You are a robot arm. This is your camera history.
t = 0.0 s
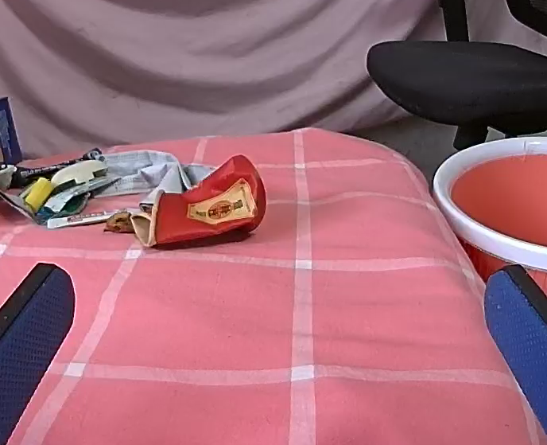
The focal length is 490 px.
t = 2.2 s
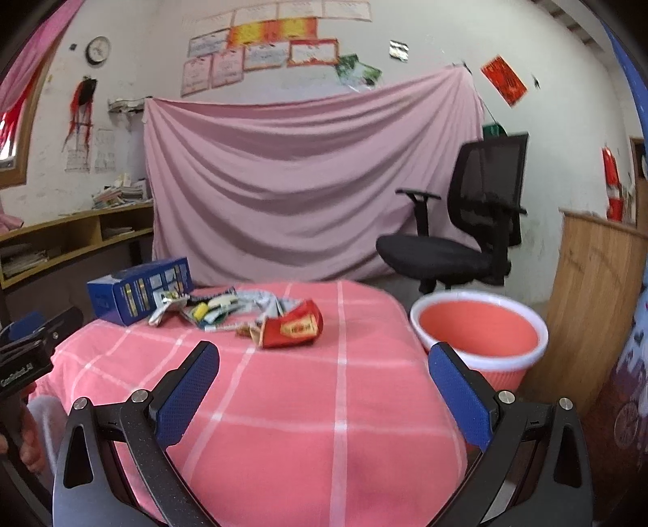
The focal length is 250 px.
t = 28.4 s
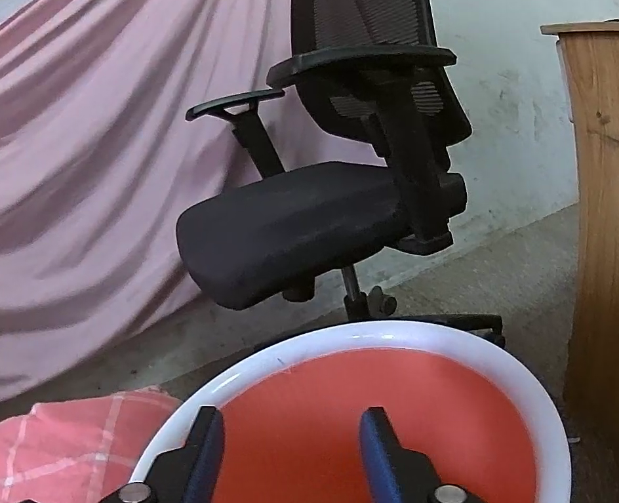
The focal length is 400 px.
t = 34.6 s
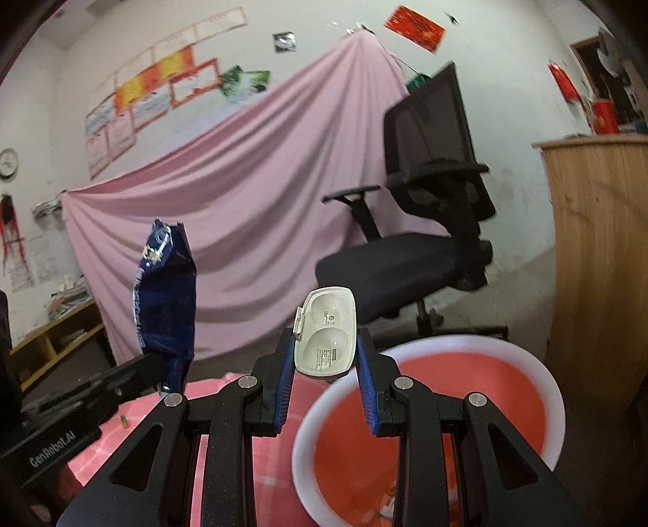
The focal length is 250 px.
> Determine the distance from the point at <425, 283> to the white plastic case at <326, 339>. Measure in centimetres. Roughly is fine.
~40cm
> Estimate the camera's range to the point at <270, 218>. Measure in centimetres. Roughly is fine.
~98cm
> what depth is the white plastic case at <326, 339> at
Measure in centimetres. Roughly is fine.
~11cm
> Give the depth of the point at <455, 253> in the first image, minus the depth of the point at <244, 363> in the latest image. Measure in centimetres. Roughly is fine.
-88cm
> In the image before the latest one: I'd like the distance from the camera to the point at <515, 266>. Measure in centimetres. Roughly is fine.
~123cm
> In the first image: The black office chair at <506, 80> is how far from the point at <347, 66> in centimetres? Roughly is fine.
~56cm
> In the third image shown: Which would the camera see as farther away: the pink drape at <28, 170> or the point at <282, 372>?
the pink drape at <28, 170>
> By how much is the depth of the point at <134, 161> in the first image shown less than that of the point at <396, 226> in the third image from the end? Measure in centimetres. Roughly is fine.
74cm
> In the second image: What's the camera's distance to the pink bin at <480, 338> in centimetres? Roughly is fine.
~47cm
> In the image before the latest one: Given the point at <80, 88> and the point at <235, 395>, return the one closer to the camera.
the point at <235, 395>
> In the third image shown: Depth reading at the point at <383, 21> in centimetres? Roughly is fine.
~60cm
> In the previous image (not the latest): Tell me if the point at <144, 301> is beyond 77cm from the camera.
yes
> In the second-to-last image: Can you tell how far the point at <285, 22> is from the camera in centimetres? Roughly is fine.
~92cm
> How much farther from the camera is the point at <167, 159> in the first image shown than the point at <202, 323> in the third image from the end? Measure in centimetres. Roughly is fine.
9cm
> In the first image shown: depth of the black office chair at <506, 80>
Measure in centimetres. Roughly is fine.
~67cm
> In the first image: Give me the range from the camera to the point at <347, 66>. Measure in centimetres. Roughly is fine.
~117cm
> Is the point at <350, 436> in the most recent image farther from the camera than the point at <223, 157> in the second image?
no
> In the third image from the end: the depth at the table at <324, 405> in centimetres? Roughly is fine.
~19cm
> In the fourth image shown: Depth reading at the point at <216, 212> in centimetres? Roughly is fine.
~97cm
